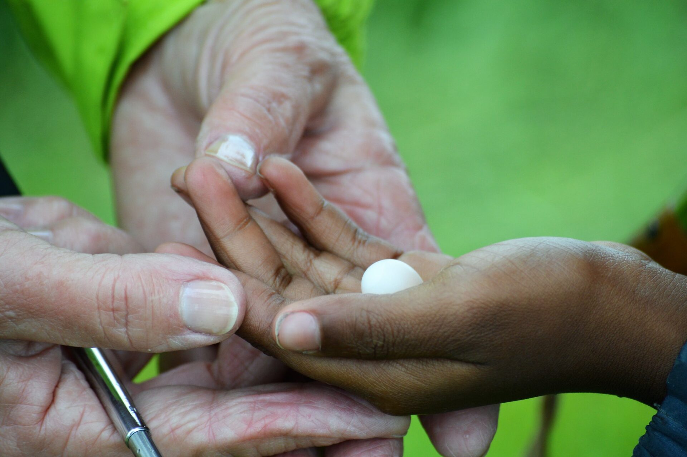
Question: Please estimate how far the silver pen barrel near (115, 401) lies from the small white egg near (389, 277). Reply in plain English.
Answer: That's roughly 7.5 centimetres.

